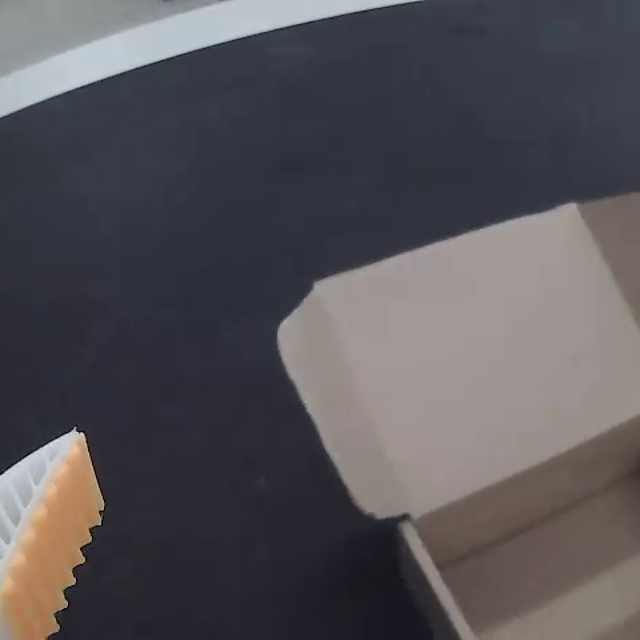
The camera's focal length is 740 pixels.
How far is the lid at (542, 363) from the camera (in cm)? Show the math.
Actual span ≈ 12.5 cm
Edges: (484, 229), (578, 443)
Apparent span = √((578 - 484)² + (443 - 229)²) = 234 px
Distance = focal length × actual span / apparent span = 740 × 12.5 / 234 = 39.5 cm
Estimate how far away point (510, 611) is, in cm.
39.6
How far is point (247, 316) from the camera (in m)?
0.55
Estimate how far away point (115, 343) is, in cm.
53.6
